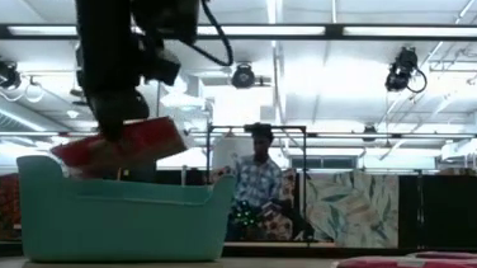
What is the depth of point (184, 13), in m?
0.445
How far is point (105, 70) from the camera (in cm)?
47.1
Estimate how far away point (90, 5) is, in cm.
42.9
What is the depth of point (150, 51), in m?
0.495
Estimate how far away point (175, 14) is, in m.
0.445
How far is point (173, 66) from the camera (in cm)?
50.8
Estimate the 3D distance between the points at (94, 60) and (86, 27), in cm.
3.5
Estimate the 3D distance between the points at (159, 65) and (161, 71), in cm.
0.9
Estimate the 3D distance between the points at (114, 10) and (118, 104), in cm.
10.1
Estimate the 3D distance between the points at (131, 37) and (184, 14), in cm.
7.0
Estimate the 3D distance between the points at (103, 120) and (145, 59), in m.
0.099
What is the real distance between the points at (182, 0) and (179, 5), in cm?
0.6
